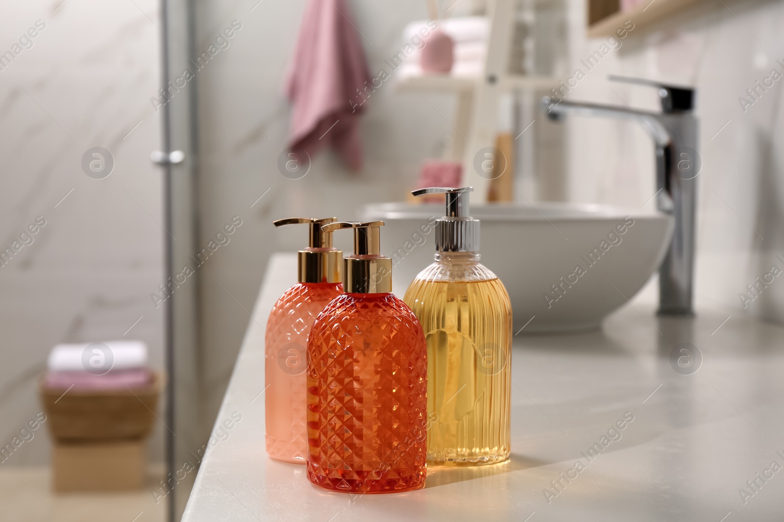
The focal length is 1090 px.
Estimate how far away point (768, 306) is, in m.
1.08
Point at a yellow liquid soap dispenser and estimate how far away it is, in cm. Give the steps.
Position in the image: (464, 342)
Endpoints: (453, 189), (474, 464)
Size in the image = sqrt((474 - 453)^2 + (464 - 189)^2) = 276 px
True size: about 18.9 cm
Depth = focal length * true size / size in the image = 1090 * 18.9 / 276 = 74.6 cm
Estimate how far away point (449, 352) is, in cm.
74.6
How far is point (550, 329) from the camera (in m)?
1.05
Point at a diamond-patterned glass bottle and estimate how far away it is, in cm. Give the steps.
Position in the image: (366, 382)
Endpoints: (366, 224), (368, 492)
Size in the image = sqrt((368 - 366)^2 + (492 - 224)^2) = 268 px
True size: about 17.5 cm
Depth = focal length * true size / size in the image = 1090 * 17.5 / 268 = 71.2 cm
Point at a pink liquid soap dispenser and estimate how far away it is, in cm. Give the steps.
Position in the image: (295, 340)
Endpoints: (276, 458), (318, 220)
Size in the image = sqrt((318 - 276)^2 + (458 - 220)^2) = 242 px
True size: about 16.6 cm
Depth = focal length * true size / size in the image = 1090 * 16.6 / 242 = 74.8 cm
